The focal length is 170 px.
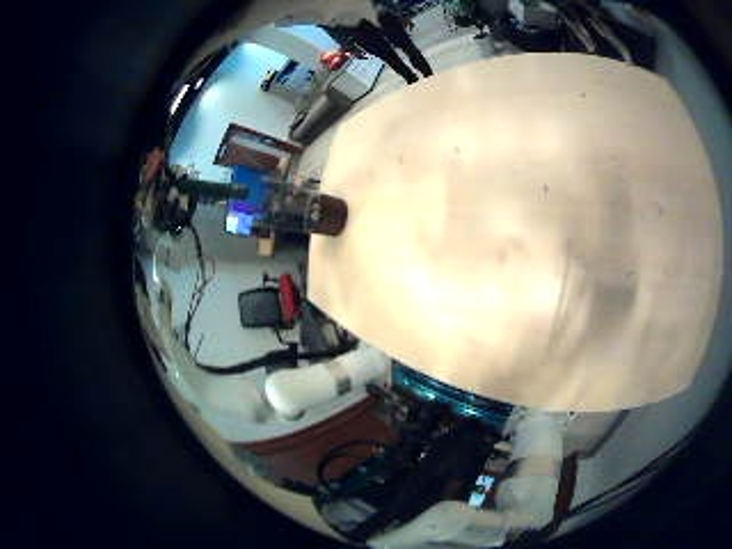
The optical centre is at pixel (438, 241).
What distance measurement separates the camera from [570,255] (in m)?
0.209

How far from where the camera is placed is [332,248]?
49.5 cm

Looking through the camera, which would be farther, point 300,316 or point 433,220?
point 300,316

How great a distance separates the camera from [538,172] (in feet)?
0.783

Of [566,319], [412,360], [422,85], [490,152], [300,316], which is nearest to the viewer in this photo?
[566,319]

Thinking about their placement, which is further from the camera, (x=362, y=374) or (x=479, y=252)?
(x=362, y=374)

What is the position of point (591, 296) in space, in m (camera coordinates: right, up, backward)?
(0.218, -0.078, -0.186)

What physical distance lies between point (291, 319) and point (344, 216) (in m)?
1.724

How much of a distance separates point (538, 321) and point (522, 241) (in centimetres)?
12.4

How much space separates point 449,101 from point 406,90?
8.23 inches

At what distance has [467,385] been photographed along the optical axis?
0.837 ft

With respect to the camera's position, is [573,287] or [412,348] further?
[412,348]

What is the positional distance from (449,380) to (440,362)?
43 mm

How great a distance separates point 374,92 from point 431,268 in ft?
9.414

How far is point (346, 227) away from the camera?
0.463 metres

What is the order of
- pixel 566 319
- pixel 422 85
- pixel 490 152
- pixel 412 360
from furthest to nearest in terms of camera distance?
pixel 422 85, pixel 412 360, pixel 490 152, pixel 566 319

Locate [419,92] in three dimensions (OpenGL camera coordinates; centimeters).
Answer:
(-5.5, 42.6, -38.9)

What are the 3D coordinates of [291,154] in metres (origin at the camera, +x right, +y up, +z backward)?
(-3.397, 2.016, -2.872)

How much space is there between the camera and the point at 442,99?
0.346 metres

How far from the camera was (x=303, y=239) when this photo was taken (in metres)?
1.938

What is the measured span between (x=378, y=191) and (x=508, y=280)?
360 millimetres

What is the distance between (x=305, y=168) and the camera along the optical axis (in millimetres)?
2669

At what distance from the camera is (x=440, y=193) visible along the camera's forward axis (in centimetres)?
32.2
